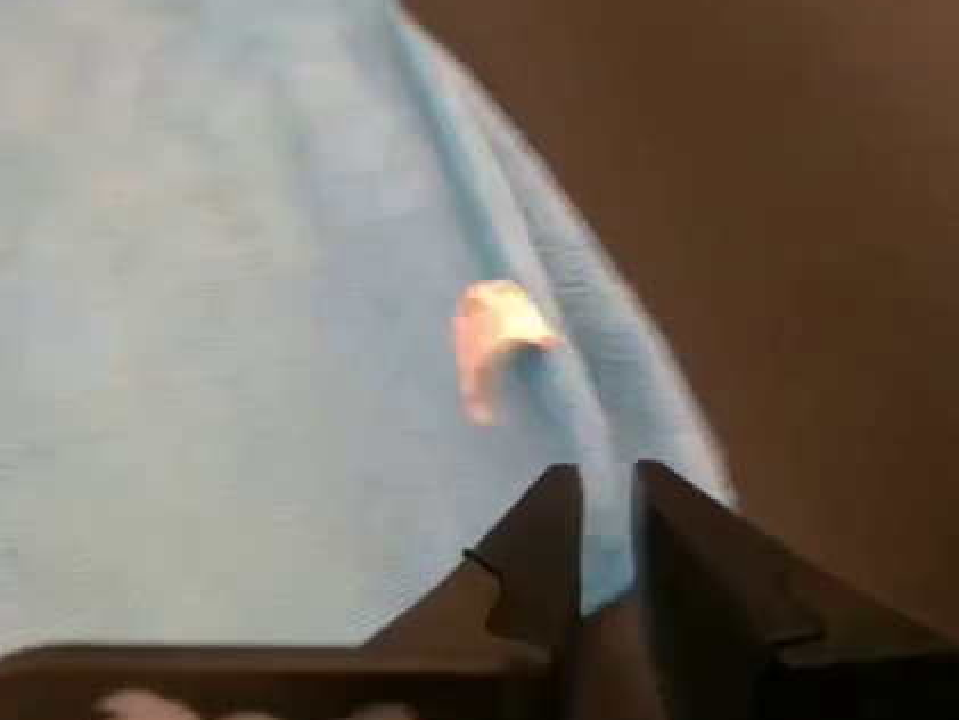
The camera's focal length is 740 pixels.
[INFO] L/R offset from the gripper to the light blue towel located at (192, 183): Left 11.2 cm.
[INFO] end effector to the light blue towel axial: 12.8 cm.
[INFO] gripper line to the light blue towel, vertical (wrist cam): Up 3.0 cm.
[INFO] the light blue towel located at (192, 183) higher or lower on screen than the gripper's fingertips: Higher.
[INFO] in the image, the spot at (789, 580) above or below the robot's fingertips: Below.
